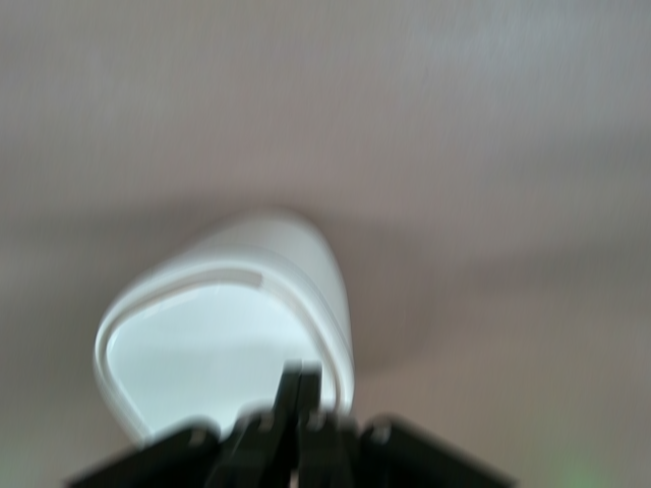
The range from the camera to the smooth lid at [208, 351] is 18.1 cm.
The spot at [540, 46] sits 26.4 cm from the camera.
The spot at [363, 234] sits 30.7 cm from the camera.
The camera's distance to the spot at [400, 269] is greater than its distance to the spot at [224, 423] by 12.1 cm.
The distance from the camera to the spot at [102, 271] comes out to 32.3 cm.
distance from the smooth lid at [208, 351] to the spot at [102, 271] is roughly 19.6 cm
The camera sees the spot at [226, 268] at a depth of 17.1 cm.
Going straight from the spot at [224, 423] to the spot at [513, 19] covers 30.5 cm.
